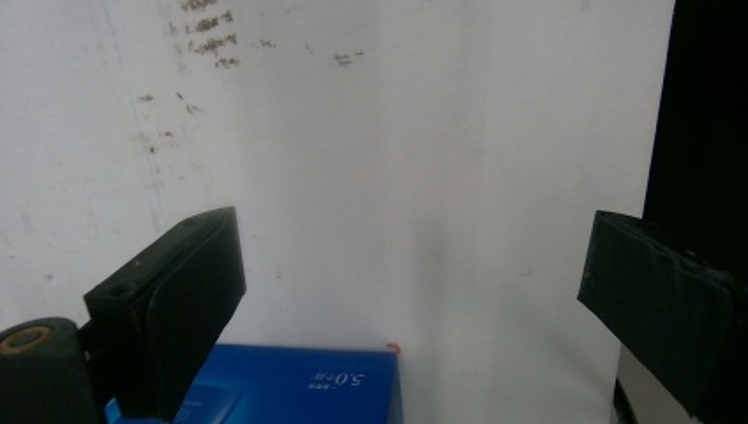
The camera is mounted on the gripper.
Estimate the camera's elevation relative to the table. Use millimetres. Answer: About 222 millimeters
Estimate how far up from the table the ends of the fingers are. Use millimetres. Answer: About 117 millimeters
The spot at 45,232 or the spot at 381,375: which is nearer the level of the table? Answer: The spot at 45,232
